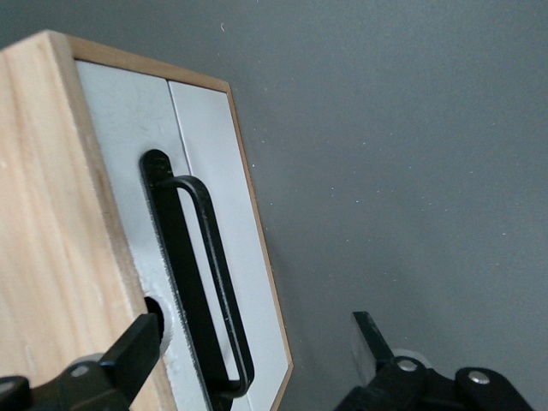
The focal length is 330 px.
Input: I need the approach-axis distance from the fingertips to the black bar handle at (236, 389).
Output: About 7.8 cm, forward only.
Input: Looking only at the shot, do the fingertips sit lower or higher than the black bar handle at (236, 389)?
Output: In the shot, the fingertips appear higher than the black bar handle at (236, 389).
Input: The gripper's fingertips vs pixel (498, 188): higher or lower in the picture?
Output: The gripper's fingertips are lower in the picture.
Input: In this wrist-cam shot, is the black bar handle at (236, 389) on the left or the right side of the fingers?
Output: Confirmed: left.
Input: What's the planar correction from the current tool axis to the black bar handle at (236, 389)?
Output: Move 2.0 cm left and 8.1 cm down.
